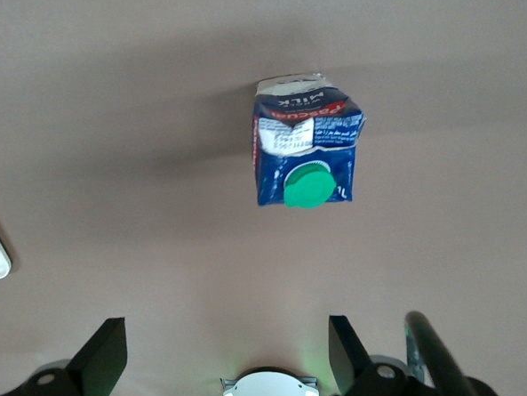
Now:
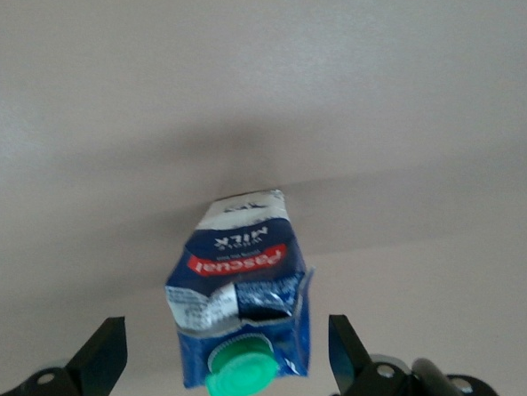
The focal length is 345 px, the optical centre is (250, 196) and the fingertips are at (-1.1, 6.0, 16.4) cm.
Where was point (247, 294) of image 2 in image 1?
[322, 126]
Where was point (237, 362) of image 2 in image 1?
[309, 178]
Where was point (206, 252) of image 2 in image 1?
[275, 107]
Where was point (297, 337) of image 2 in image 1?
[350, 167]
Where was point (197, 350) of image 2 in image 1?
[279, 168]
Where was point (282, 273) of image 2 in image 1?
[348, 114]
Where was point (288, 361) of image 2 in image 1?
[340, 188]
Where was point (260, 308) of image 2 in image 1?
[329, 139]
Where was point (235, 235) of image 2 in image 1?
[295, 98]
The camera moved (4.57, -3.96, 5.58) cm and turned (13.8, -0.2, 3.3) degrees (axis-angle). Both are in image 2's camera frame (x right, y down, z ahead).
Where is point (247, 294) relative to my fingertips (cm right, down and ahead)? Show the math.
Match in image 1: (322, 126)
Lens distortion: small
With the camera's turn undone = (322, 126) rotated by (-13.8, 0.2, -3.3) degrees = (320, 206)
Shift in y = 206 - 294 = -88 px
Pixels from centre = 206 - 196 = 10 px
Depth = (focal length · move down - pixels from centre · move ahead) / shift = (345 · (-3.96) - 10 · 5.58) / (-88) = (-1366.2 - 55.8) / (-88) = -1422 / (-88) = 16.2 cm
Right of the camera = (x - centre x) · depth / focal length = (247 - 250) · 16.2 / 345 = -0.1 cm
Down from the camera = (y - centre y) · depth / focal length = (294 - 196) · 16.2 / 345 = 4.6 cm
Offset = (right, down, depth) - fingertips = (-0.1, 4.6, 16.2) - (-1.1, 6.0, 16.4) = (1.0, -1.4, -0.2) cm
Is that point where the fingertips would close? maybe
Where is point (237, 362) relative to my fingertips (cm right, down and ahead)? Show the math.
Match in image 1: (309, 178)
Lens distortion: small
With the camera's turn undone = (309, 178) rotated by (-13.8, 0.2, -3.3) degrees = (312, 258)
Shift in y = 258 - 362 = -104 px
Pixels from centre = 258 - 196 = 62 px
Depth = (focal length · move down - pixels from centre · move ahead) / shift = (345 · (-3.96) - 62 · 5.58) / (-104) = (-1366.2 - 345.96) / (-104) = -1712.16 / (-104) = 16.5 cm
Right of the camera = (x - centre x) · depth / focal length = (237 - 250) · 16.5 / 345 = -0.6 cm
Down from the camera = (y - centre y) · depth / focal length = (362 - 196) · 16.5 / 345 = 7.9 cm
Offset = (right, down, depth) - fingertips = (-0.6, 7.9, 16.5) - (-1.1, 6.0, 16.4) = (0.5, 1.9, 0.1) cm
Is that point where the fingertips would close? no
